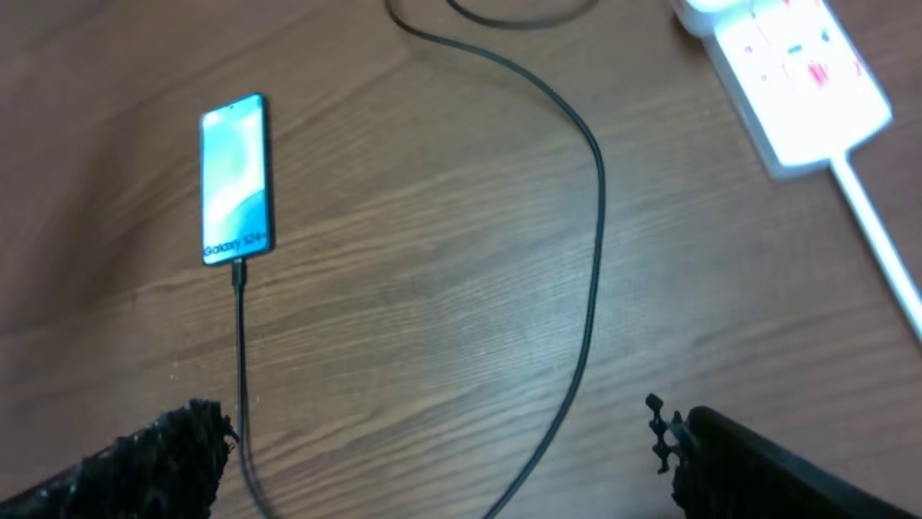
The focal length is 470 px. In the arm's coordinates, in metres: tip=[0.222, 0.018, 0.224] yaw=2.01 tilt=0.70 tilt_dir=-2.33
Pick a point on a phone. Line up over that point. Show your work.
Phone: pixel (235, 123)
Going straight down, the gripper lands at: (560, 383)
Offset right in the picture ~ -0.292 m
Offset up in the picture ~ 0.231 m
Picture right, in the arm's axes = (cos(yaw), sin(yaw)) = (cos(2.01), sin(2.01)) = (-0.425, 0.905)
Picture up, in the arm's axes = (-sin(yaw), cos(yaw)) = (-0.905, -0.425)
Move = offset right * picture right + offset up * picture up = -0.292 * (-0.425, 0.905) + 0.231 * (-0.905, -0.425) = (-0.085, -0.362) m
Target = tip + move = (0.222, 0.018) + (-0.085, -0.362) = (0.137, -0.344) m
Length of the move = sqrt((-0.085)**2 + (-0.362)**2) = 0.372 m
Lined up to begin with (within 0.02 m)? 0.372 >= 0.02, so no
